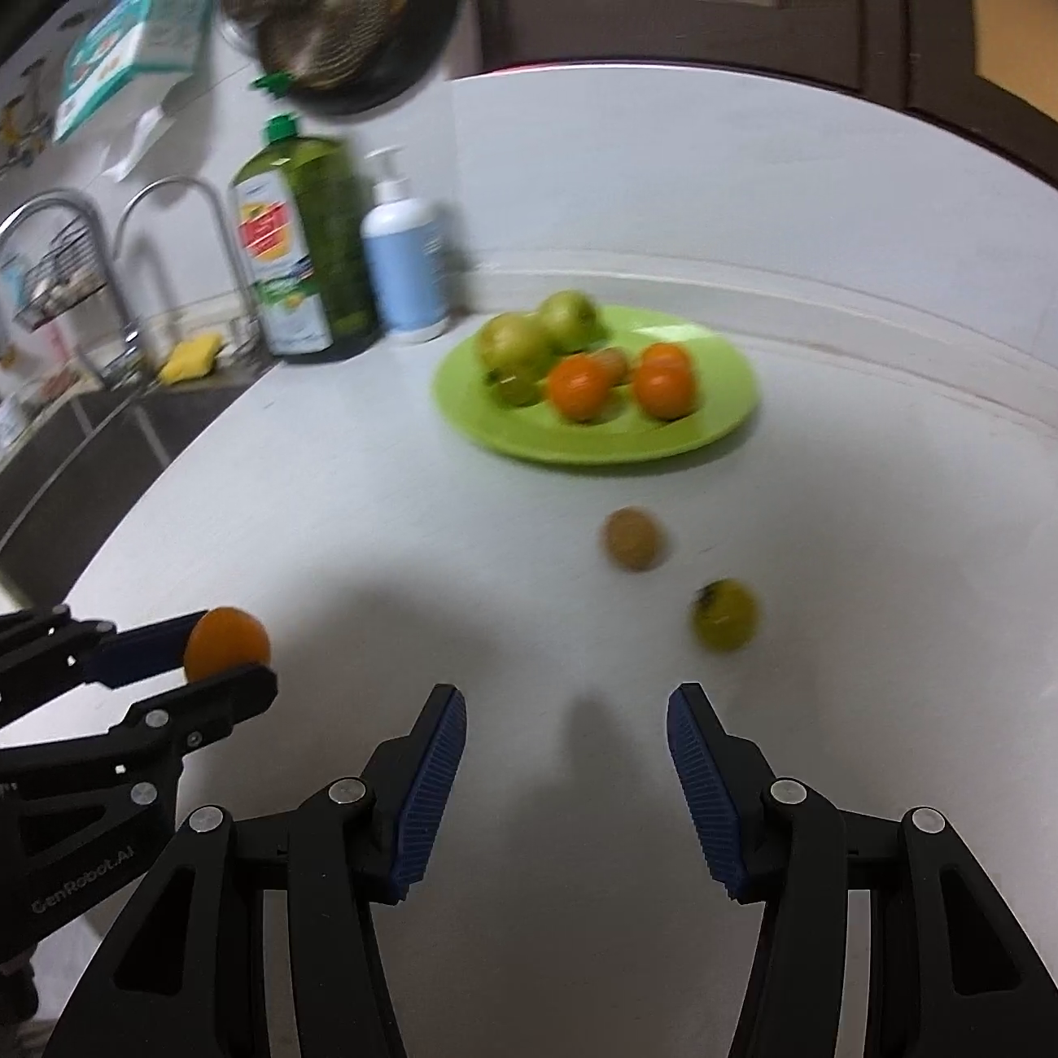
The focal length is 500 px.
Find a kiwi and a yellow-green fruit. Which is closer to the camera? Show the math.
Kiwi: pixel (631, 537), depth: about 22.3 cm
Yellow-green fruit: pixel (725, 614), depth: about 18.6 cm
Comparison: 18.6 < 22.3
Closer: yellow-green fruit
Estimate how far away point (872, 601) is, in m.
0.21
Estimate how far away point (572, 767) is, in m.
0.17
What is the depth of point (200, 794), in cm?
15.9
